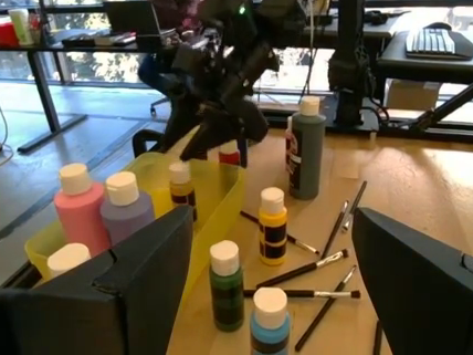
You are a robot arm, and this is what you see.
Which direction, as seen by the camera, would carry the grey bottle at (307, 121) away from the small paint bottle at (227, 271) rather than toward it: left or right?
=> right
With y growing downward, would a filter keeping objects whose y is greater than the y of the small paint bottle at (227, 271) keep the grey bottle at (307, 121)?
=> no
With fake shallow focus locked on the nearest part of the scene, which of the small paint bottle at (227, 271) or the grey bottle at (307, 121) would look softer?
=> the grey bottle
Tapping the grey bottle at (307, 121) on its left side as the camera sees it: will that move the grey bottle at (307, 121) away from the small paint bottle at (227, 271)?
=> yes
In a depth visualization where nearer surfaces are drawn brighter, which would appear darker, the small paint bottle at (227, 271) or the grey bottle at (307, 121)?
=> the grey bottle
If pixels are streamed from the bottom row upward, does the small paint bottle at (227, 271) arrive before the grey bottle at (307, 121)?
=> yes
